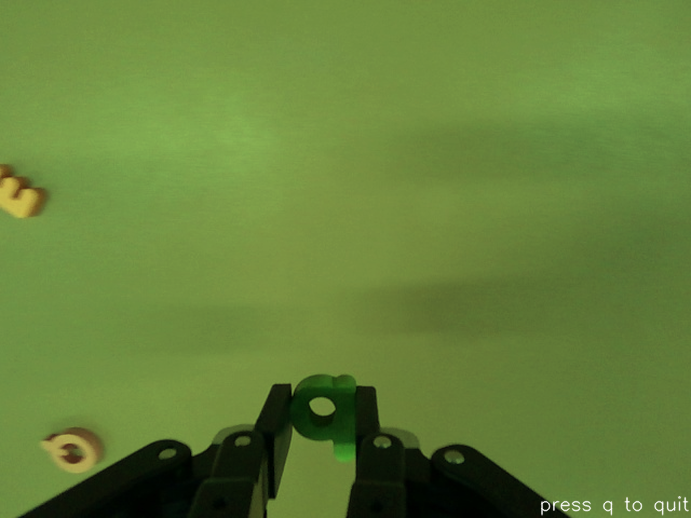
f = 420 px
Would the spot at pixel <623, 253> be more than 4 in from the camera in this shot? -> yes
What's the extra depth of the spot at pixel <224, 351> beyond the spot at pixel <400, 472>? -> 6.7 in
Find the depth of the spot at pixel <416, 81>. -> 8.8 in
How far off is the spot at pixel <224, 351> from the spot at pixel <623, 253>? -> 9.9 in
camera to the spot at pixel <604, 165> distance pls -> 9.0 in
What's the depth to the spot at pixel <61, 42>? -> 8.9 in
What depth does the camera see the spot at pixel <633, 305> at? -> 9.9 in
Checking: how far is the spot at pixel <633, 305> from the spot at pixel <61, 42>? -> 14.2 in
